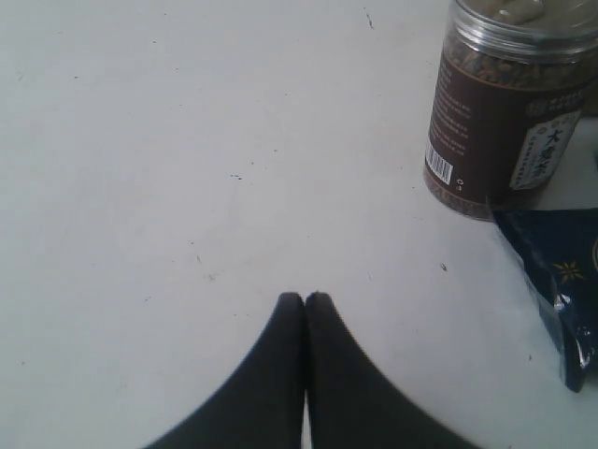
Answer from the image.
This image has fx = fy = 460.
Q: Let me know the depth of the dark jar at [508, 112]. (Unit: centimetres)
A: 21.6 centimetres.
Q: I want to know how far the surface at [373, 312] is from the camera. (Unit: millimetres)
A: 240 millimetres.
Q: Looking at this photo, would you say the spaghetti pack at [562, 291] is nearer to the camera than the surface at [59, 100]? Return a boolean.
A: True
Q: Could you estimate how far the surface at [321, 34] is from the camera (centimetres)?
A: 42.6 centimetres.
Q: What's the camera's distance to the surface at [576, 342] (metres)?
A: 0.200 metres.
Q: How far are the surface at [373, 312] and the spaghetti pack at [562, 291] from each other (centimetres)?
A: 8.7 centimetres.
